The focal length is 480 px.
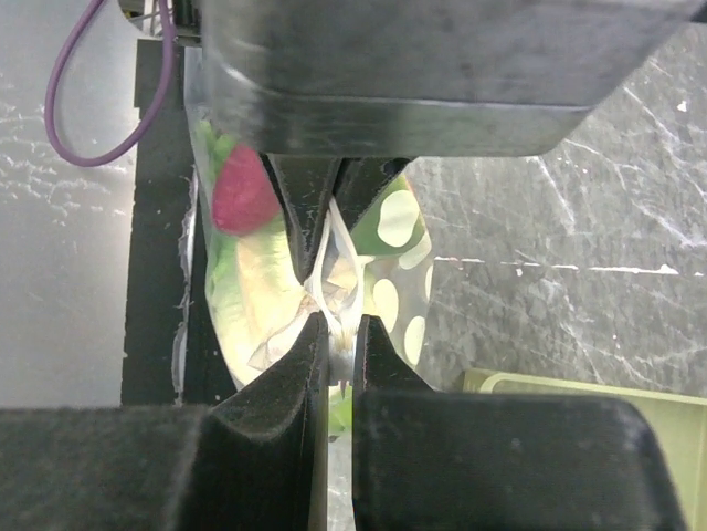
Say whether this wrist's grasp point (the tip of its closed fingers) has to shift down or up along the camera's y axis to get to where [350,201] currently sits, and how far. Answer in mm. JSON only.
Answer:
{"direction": "up", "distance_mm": 38}

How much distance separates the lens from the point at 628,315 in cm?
48.6

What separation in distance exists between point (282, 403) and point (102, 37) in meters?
0.49

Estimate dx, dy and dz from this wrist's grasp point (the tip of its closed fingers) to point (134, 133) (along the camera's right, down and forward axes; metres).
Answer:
(-0.176, -0.125, 0.241)

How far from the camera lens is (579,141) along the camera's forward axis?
48.8cm

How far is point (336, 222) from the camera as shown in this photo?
0.515ft

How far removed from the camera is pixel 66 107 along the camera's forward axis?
0.45 m

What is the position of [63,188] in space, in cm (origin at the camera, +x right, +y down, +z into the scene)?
(-26.4, -7.0, 44.4)

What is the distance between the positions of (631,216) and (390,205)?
14.67 inches

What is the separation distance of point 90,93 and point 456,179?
1.170 feet

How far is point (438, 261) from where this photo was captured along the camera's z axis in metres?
0.47

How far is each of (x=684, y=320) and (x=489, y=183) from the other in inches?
10.02

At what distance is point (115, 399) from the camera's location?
0.44 metres

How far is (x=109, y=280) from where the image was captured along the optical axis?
17.45 inches

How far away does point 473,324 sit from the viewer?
1.549 ft

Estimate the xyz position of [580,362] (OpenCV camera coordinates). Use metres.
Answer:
(0.232, 0.098, 0.479)

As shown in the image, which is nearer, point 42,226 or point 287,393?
point 287,393

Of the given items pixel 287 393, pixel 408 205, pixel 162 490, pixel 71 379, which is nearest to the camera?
pixel 162 490

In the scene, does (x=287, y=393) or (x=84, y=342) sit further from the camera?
(x=84, y=342)

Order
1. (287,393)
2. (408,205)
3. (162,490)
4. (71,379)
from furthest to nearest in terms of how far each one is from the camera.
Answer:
(71,379) > (408,205) > (287,393) > (162,490)

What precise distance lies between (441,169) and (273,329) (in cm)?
31.4

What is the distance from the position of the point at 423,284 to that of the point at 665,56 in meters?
0.44

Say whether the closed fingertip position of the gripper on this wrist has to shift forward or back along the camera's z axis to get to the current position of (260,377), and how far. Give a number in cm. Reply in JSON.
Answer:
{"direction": "back", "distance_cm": 5.9}

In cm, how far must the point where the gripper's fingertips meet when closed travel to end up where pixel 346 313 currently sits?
0.5

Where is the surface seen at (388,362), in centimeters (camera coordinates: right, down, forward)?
(0.7, 2.0, 10.0)

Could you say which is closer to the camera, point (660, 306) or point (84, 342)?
point (84, 342)

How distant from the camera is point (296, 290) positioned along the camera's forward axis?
8.59 inches
